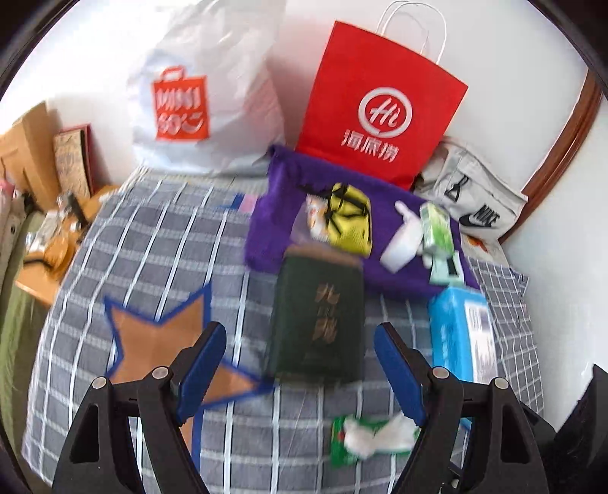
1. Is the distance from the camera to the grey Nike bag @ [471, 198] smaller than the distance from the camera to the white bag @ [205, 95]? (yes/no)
No.
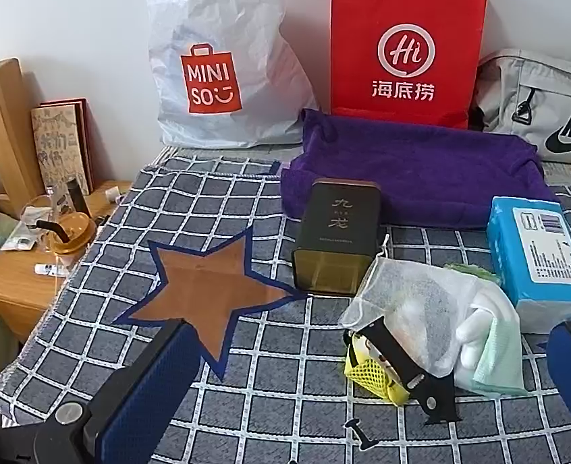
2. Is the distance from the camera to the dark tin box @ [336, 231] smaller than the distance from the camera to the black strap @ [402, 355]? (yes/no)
No.
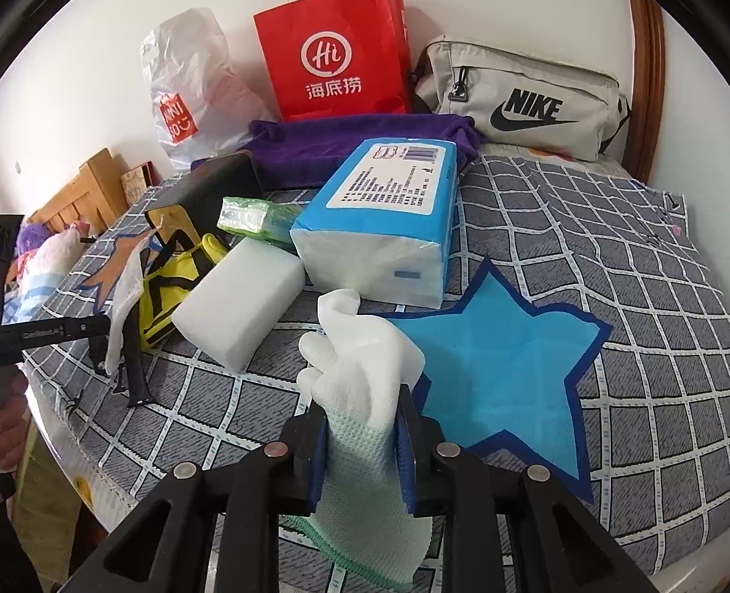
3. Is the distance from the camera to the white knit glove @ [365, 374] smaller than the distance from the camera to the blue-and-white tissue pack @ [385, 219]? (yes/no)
Yes.
